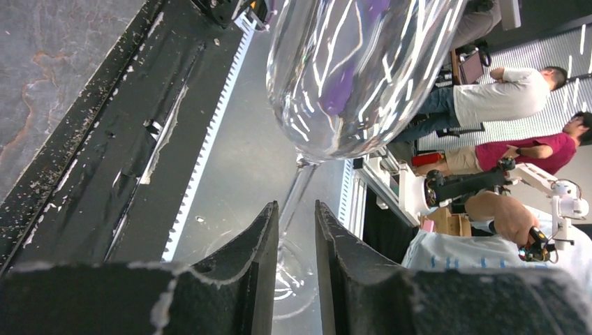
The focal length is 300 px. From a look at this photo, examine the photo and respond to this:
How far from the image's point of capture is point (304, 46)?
10.5cm

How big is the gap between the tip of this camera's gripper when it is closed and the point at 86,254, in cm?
23.2

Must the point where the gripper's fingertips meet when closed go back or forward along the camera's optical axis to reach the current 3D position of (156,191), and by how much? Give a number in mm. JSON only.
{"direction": "forward", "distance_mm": 179}

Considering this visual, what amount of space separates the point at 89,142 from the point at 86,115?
26 mm

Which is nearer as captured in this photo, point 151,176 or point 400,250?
point 151,176

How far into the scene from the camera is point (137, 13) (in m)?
0.343

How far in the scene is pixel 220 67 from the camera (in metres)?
0.430

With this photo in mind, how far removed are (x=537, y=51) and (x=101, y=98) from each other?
185.07 inches

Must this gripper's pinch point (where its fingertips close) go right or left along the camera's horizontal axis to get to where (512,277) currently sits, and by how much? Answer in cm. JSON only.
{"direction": "right", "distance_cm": 2.5}

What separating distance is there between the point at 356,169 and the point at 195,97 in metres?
0.448

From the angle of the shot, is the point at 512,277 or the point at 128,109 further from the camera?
the point at 128,109

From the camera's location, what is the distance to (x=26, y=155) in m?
0.247

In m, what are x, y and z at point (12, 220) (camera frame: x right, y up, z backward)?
(-0.226, -0.041, -0.235)

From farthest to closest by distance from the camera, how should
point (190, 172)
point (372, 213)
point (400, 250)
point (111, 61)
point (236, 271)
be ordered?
point (400, 250) → point (372, 213) → point (190, 172) → point (111, 61) → point (236, 271)

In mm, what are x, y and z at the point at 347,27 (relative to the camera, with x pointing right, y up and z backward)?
(15, 47, -100)

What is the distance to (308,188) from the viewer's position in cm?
56.7

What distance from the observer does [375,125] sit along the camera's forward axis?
11.3cm

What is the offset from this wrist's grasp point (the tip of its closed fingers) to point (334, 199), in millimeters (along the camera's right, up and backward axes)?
(72, -46, -490)

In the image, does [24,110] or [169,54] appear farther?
[169,54]

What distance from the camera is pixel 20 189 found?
242 mm

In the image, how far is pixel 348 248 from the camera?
8.7 cm

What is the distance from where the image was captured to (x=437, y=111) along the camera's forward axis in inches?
104.11

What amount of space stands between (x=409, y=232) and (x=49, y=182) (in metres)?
0.992

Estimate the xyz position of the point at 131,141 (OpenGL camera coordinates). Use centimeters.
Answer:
(-17.8, 2.9, -31.6)

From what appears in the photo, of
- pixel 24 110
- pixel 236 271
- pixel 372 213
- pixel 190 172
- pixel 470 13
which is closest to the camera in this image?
pixel 236 271

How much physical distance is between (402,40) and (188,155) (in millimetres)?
317

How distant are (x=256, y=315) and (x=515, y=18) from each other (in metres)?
1.022
